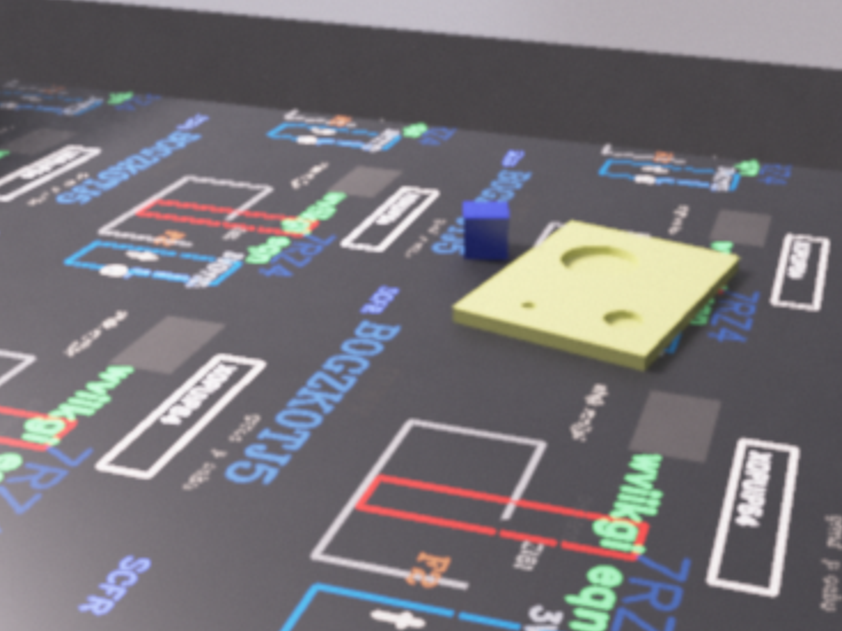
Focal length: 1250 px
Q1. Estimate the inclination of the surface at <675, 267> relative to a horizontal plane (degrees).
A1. 0 deg

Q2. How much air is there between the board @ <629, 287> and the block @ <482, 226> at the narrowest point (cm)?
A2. 1.6 centimeters

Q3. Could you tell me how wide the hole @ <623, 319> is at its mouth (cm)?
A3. 2.5 centimeters

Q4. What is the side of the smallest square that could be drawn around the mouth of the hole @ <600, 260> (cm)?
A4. 5.2 centimeters

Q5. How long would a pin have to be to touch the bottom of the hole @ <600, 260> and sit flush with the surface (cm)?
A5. 0.7 centimeters

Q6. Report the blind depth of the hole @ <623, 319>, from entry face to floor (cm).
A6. 0.5 centimeters

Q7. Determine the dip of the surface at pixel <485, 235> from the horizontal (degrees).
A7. 90 deg

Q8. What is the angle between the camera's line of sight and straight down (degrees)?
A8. 64 deg

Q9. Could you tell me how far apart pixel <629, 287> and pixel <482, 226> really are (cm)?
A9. 11.2 centimeters

